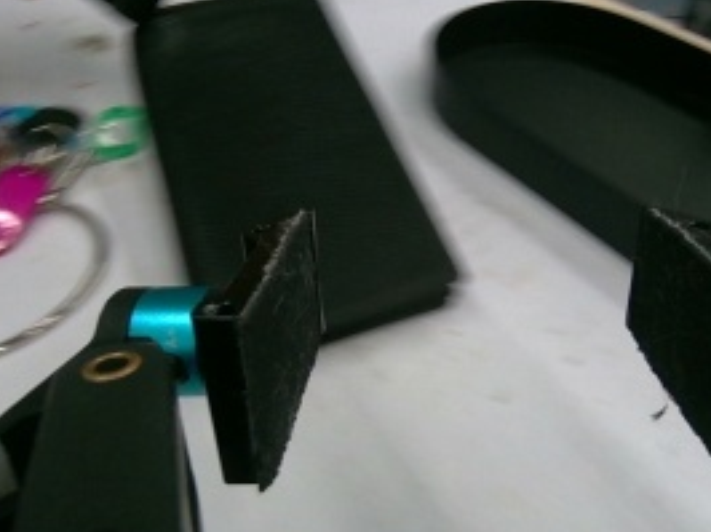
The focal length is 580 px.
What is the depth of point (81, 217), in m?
0.248
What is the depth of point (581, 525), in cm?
17.0
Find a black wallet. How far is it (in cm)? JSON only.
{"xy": [273, 148], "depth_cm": 25.4}
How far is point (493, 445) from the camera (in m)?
0.186
